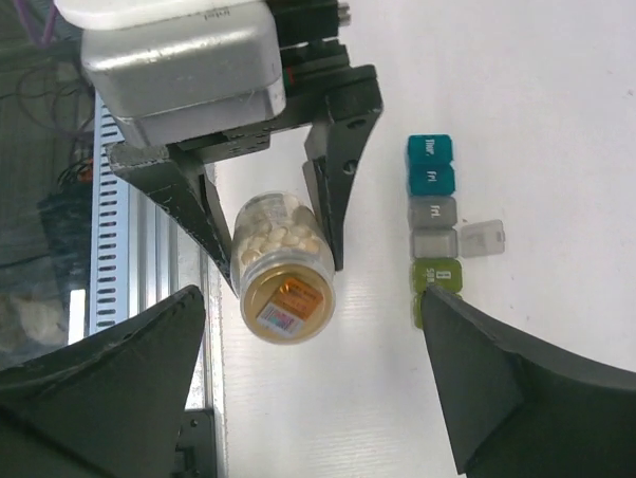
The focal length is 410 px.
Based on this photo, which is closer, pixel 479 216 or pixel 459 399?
pixel 459 399

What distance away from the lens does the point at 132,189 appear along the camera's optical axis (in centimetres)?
41.0

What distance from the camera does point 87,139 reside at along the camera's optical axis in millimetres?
428

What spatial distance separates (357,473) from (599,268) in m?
0.276

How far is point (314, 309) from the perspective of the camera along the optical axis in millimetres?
170

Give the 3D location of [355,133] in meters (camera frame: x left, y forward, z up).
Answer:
(-0.015, 0.166, 0.042)

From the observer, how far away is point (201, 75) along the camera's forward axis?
0.090 m

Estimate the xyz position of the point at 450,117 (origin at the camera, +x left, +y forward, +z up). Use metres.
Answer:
(-0.130, 0.403, 0.118)

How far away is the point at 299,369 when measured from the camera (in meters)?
0.359

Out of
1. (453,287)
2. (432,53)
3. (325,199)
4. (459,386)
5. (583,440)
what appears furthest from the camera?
(432,53)

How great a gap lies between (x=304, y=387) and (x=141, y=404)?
0.278 metres

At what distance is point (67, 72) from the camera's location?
1.468 feet

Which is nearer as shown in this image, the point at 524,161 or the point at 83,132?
the point at 524,161

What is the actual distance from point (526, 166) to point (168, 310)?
37.2cm

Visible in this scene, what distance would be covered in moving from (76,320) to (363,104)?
361 mm

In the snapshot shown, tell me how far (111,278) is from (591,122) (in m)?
0.484

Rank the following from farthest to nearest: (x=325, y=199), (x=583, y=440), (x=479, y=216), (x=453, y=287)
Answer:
(x=479, y=216)
(x=453, y=287)
(x=325, y=199)
(x=583, y=440)

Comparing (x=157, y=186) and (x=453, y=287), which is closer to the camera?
(x=157, y=186)

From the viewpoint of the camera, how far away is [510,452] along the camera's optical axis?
8.2 centimetres

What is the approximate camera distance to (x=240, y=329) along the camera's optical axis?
371 mm

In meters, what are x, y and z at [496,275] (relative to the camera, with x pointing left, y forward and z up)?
(-0.159, 0.366, -0.033)

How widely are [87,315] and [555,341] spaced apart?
424mm

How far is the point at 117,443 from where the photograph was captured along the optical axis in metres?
0.084
